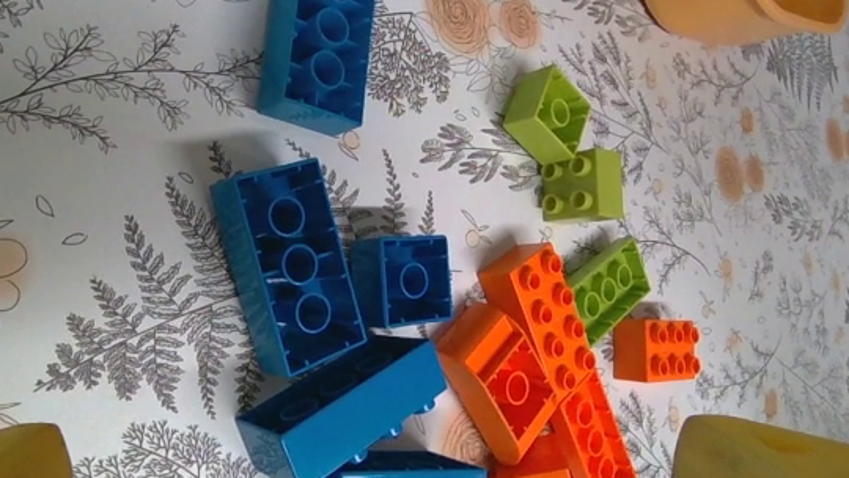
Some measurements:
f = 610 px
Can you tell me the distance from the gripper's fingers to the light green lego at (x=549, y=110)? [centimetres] 21.8 cm in a straight line.
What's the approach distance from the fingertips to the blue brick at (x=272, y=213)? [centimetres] Still 11.1 cm.
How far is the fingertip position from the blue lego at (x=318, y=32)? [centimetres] Looks like 15.0 cm.
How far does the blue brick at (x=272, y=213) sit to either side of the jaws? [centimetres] Close to 3.1 cm to the left.
